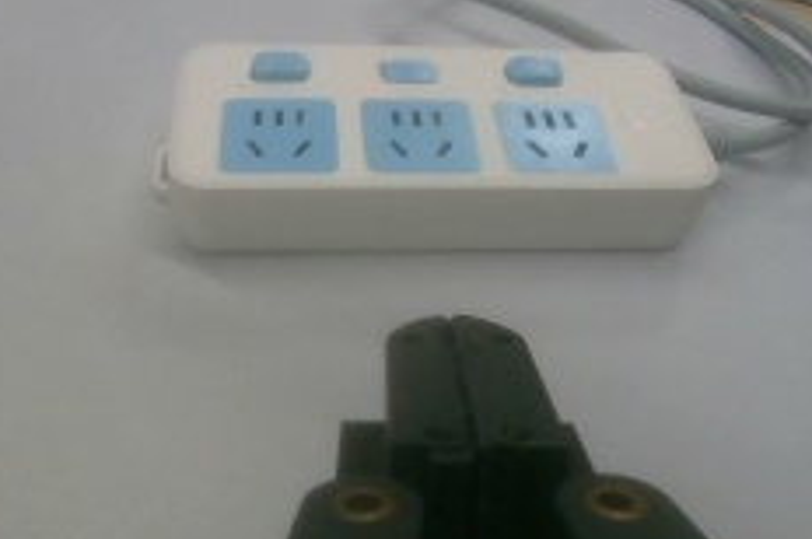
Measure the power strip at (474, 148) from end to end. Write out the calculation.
Physical size ≈ 16.4 cm
Edge pixels: (169, 148), (705, 148)
Size in the image = 705 − 169 = 536 px
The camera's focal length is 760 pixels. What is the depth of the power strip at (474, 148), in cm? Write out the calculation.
Distance from the camera = focal length × physical size / size in the image = 760 × 16.4 / 536 = 23.3 cm
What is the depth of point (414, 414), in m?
0.087
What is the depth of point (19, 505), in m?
0.183
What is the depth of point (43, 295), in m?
0.221
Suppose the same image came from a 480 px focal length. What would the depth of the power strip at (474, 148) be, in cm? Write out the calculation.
Distance from the camera = focal length × physical size / size in the image = 480 × 16.4 / 536 = 14.7 cm
